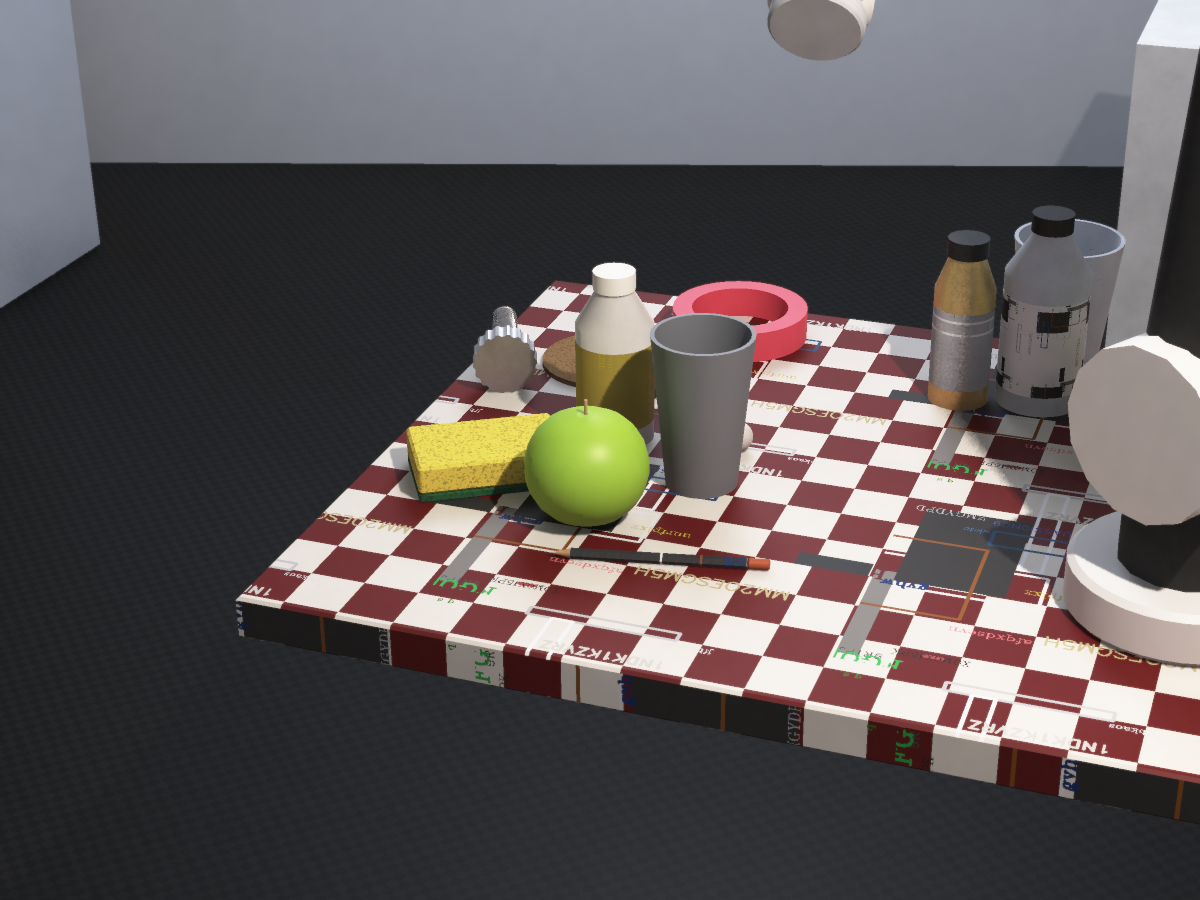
I want to know how far the bottle at 616,349 is from the camera. Answer in metres. No need to be exact.
Roughly 1.5 metres.
I want to know how far the sponge at 470,457 is from the camera. Answer in metres. No need to be exact.
Roughly 1.5 metres.
I want to know how far the spot at 1073,371 is from the camera. Answer in metres. No need to be exact.
Roughly 1.5 metres.
I want to know how far the bolt at 504,354 is from the camera. Answer in metres. No need to be exact.
Roughly 1.6 metres.
I want to know how far the cup at 702,399 is from the camera. Answer in metres. No need to be exact.
Roughly 1.4 metres.
I want to know how far the spot at 256,643 is from the camera. Answer in metres. No need to be exact.
Roughly 2.6 metres.
How much distance separates the camera from the spot at 1041,243, in metres? No need to be exact.
Roughly 1.5 metres.
What's the depth to the spot at 737,470, in metres? No need to be exact.
Roughly 1.5 metres.
